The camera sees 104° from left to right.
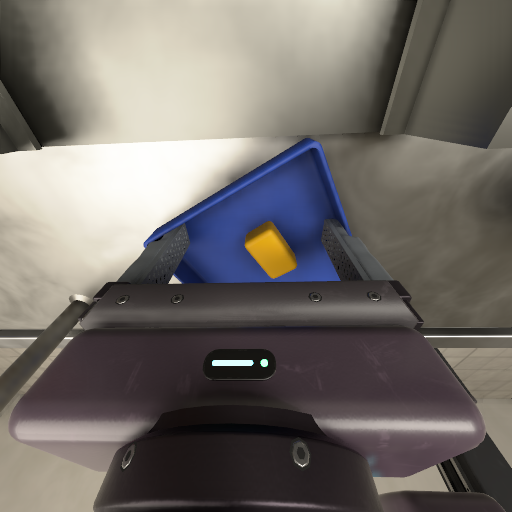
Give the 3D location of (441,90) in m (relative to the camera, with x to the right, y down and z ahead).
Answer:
(0.079, -0.071, 0.084)

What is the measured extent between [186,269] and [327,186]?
135mm

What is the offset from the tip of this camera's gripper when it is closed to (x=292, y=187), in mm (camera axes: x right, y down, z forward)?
(28, -29, -20)

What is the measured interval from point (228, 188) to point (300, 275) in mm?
106

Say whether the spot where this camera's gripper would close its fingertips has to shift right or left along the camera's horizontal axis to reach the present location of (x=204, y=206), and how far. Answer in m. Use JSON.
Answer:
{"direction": "left", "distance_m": 0.033}

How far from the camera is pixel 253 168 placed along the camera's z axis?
0.455 ft

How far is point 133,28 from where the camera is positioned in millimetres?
97

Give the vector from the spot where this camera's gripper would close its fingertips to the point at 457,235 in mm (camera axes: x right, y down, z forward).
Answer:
(172, 3, 5)

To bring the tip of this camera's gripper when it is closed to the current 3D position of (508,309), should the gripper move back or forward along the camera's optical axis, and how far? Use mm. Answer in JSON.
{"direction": "forward", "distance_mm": 59}

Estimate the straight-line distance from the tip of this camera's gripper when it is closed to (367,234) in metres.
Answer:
0.097

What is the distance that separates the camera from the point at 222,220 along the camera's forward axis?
0.520ft

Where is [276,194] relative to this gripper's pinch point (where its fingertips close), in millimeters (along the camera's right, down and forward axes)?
(16, -25, -17)

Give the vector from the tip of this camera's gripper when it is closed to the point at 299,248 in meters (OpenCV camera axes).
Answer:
(0.039, 0.013, 0.010)

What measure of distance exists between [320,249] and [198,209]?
4.19 inches

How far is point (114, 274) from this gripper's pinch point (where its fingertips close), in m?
0.154

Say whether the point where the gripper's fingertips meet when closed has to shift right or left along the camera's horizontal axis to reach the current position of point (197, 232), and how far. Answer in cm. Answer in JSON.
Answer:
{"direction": "left", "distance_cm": 4.8}

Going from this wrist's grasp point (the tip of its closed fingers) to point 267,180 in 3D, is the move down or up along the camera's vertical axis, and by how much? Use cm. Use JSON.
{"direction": "up", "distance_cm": 3.3}

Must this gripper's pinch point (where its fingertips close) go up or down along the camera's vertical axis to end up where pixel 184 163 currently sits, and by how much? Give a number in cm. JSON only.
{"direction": "up", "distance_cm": 4.5}

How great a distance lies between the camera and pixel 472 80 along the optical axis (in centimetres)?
7.2

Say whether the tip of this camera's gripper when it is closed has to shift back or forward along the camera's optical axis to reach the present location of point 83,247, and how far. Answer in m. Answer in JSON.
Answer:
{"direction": "forward", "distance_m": 0.020}
